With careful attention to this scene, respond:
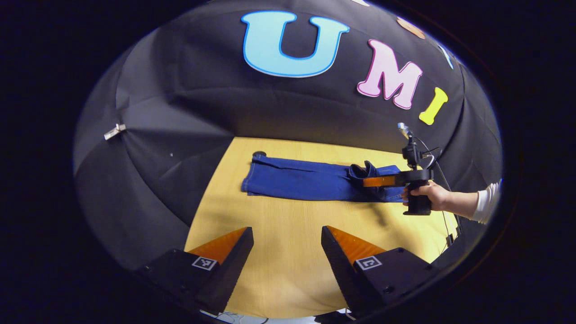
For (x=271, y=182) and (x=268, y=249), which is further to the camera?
(x=271, y=182)

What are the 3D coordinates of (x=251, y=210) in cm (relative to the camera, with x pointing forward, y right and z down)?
(35.3, -9.3, 13.4)

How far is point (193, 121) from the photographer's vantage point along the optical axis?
18.22 inches

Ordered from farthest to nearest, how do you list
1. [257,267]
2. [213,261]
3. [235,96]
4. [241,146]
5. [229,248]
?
1. [241,146]
2. [235,96]
3. [257,267]
4. [229,248]
5. [213,261]

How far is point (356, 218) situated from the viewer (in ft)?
1.192

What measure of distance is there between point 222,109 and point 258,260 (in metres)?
0.546

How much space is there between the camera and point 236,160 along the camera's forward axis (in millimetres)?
507

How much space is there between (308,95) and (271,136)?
0.267 m

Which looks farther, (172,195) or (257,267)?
(172,195)

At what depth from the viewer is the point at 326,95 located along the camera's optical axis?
1.409ft

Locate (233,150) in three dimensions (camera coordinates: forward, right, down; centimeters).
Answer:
(55.8, -22.0, -7.1)

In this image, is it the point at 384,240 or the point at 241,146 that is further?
the point at 241,146

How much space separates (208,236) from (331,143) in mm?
644

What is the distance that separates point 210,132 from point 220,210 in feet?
1.262

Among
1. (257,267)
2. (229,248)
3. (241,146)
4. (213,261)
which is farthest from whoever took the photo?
(241,146)

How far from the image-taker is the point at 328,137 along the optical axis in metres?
0.620

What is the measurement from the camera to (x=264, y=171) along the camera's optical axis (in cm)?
47.6

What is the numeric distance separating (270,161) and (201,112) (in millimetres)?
350

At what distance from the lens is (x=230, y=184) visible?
413mm

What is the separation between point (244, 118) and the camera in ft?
1.692

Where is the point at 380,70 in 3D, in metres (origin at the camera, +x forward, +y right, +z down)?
(0.311, 0.320, -0.371)

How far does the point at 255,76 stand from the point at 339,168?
479mm

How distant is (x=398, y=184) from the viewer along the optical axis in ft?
0.921
